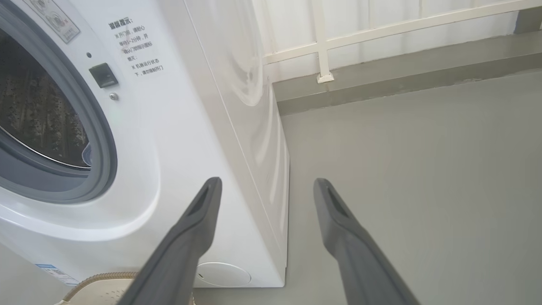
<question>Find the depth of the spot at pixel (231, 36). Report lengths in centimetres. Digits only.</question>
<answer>35.6</answer>
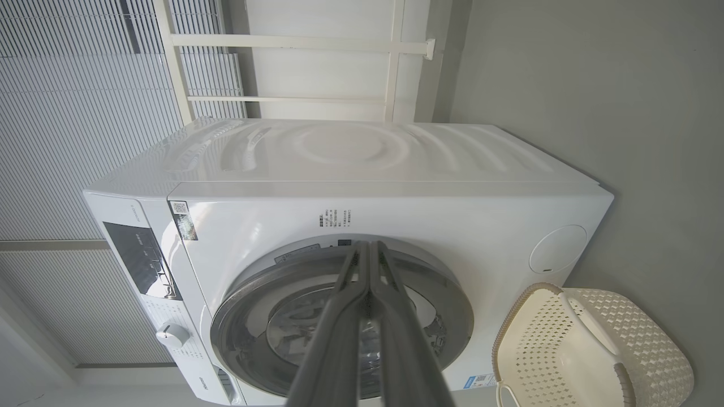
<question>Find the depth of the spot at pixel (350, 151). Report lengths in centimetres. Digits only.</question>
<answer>55.4</answer>
